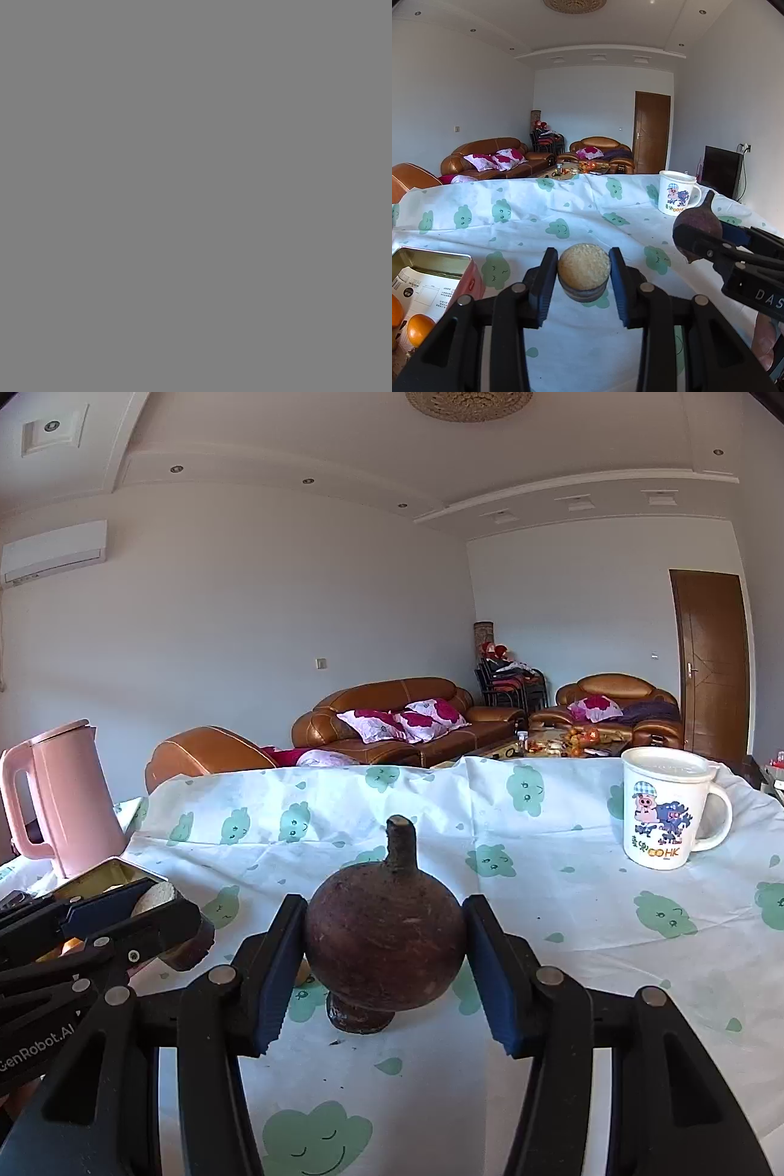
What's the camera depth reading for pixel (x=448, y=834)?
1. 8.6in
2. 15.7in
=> 2
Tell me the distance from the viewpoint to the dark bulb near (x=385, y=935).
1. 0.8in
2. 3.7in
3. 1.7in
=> 2
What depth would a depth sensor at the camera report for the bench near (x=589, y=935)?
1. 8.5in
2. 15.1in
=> 1
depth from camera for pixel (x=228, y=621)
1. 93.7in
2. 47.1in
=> 1
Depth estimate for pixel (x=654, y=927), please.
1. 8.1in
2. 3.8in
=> 1
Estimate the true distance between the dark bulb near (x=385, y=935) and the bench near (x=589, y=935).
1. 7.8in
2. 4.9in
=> 1
